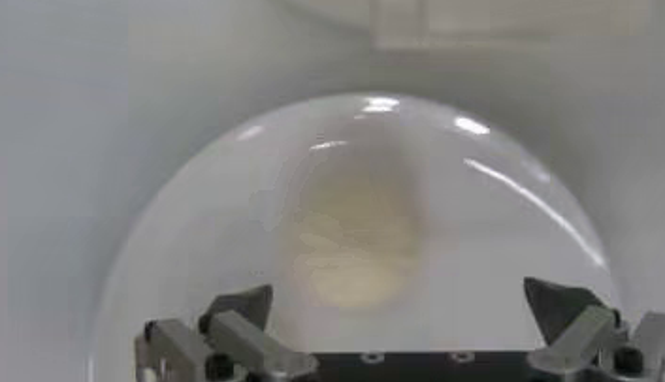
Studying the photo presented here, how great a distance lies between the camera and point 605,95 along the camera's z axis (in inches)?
15.52

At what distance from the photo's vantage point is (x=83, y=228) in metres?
0.38

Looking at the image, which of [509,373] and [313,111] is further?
[313,111]

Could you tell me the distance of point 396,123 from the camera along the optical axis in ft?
1.21

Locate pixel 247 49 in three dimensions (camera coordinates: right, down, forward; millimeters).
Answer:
(-52, -88, 385)

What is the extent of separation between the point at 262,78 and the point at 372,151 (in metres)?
0.08

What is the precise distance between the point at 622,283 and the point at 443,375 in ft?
0.94

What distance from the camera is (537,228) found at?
1.239ft

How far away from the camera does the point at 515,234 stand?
1.246 ft

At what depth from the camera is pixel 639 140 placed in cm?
39.5

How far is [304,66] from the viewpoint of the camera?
0.39 metres

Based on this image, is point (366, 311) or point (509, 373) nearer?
point (509, 373)

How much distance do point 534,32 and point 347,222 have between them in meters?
0.20

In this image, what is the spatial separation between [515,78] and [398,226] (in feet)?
0.40

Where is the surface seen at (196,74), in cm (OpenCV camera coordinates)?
(-8.3, -7.2, 38.3)

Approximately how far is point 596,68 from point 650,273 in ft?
0.46

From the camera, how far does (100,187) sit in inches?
15.02

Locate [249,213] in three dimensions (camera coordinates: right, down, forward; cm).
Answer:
(-4.8, 1.3, 37.4)

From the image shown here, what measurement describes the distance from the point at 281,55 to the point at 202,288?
149 mm

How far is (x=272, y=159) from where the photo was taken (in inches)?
14.50
